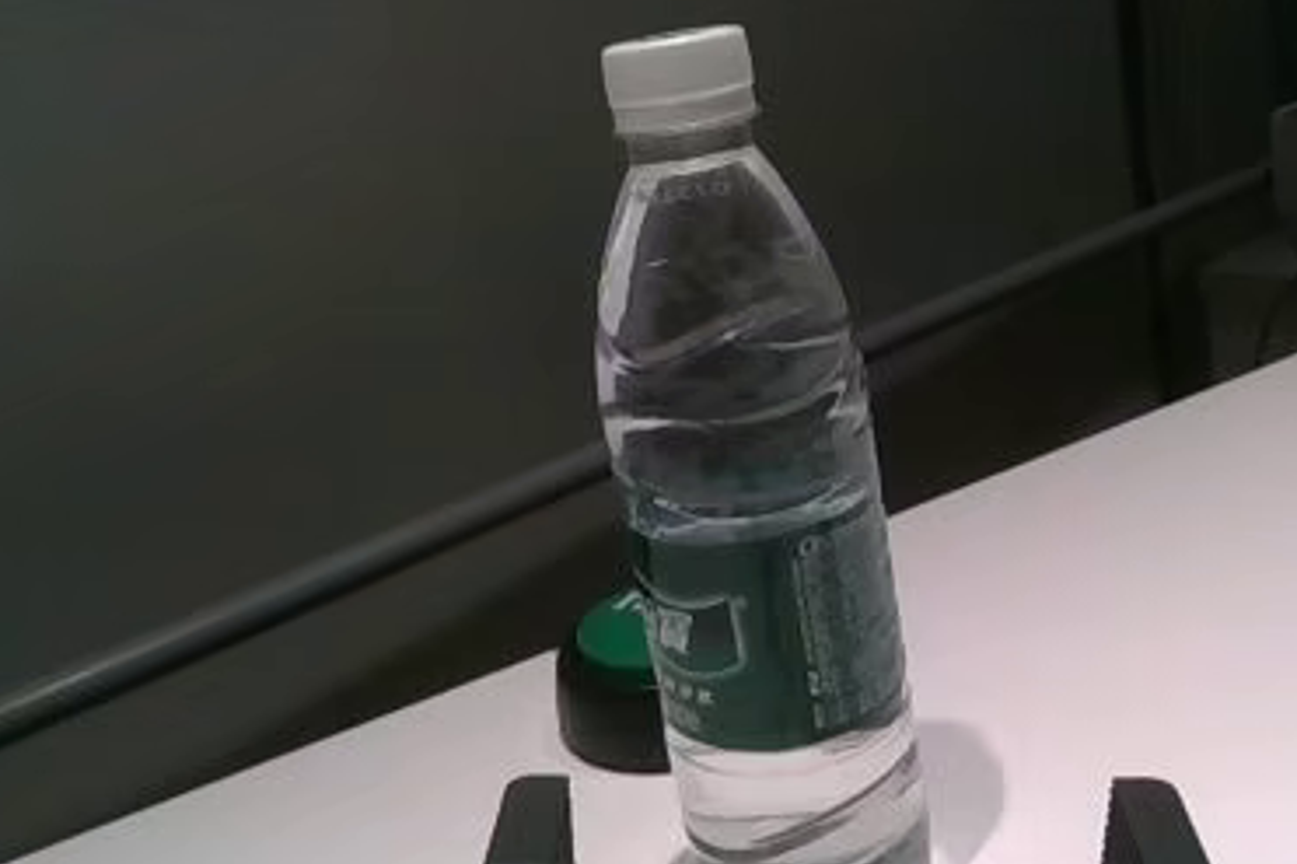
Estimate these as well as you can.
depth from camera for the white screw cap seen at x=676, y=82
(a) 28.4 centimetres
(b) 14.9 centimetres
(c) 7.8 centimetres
a
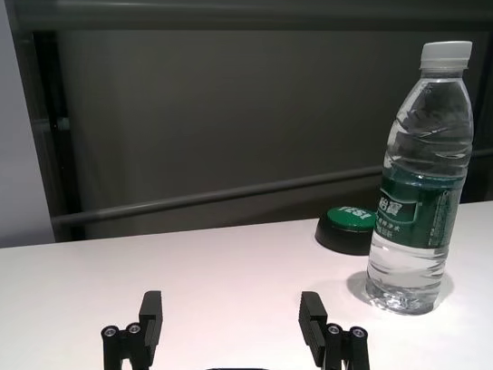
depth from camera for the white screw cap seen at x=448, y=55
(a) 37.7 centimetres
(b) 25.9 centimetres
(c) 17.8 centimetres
b
